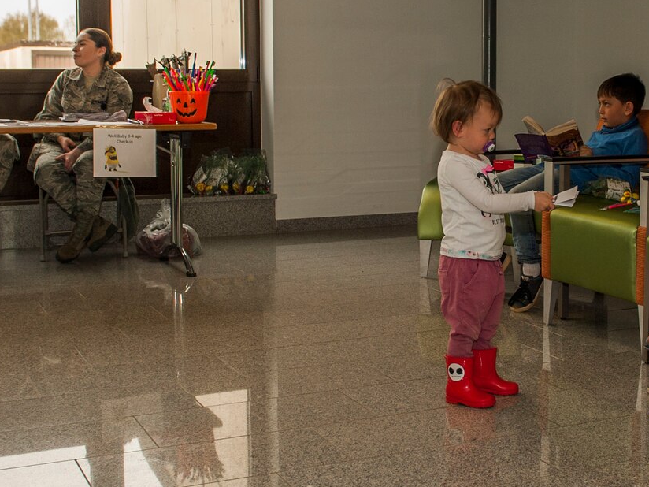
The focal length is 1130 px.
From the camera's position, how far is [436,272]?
230 inches

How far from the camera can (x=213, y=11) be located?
765 centimetres

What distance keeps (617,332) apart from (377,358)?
3.33 ft

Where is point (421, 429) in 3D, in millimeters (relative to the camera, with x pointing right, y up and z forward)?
(274, -520, 3167)

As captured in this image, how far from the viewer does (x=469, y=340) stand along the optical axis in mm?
3386

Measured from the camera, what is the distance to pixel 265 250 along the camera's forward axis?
6.75 meters

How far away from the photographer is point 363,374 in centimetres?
377

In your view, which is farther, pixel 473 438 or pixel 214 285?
pixel 214 285

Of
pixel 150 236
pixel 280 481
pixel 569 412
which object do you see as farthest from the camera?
pixel 150 236

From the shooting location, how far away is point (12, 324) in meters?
4.67

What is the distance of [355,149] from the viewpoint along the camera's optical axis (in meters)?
7.73

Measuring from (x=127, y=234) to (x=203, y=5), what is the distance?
1917 mm

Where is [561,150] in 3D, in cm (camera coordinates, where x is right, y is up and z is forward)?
(103, 40, 488)

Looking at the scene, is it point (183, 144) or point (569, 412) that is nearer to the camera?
point (569, 412)

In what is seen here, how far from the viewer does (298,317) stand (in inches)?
186

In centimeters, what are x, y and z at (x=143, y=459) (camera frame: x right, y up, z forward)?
(-46, -56, 297)

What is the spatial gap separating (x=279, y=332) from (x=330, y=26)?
360 centimetres

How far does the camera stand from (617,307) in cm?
481

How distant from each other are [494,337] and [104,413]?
4.07ft

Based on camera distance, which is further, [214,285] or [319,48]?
[319,48]

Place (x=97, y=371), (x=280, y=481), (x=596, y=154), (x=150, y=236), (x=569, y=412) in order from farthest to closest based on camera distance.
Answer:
(x=150, y=236) → (x=596, y=154) → (x=97, y=371) → (x=569, y=412) → (x=280, y=481)

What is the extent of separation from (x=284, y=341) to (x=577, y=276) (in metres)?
1.15

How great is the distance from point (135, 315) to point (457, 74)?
395 centimetres
